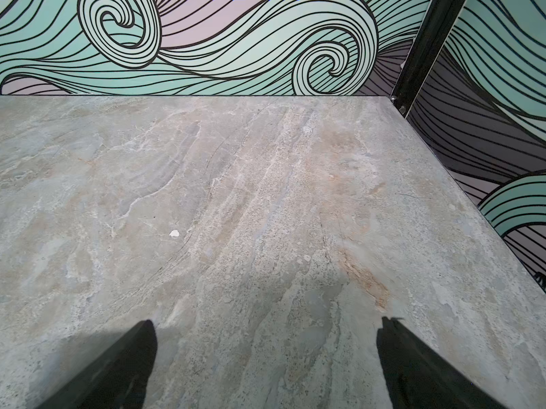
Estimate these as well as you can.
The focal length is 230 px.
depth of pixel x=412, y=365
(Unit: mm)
~79 millimetres
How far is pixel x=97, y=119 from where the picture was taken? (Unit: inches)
~12.1 inches
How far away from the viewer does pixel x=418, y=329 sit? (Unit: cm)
~18.0 centimetres
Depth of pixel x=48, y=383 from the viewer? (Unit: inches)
~5.2 inches
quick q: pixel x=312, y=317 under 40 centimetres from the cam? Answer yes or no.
yes
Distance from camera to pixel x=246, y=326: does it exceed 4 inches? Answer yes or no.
yes
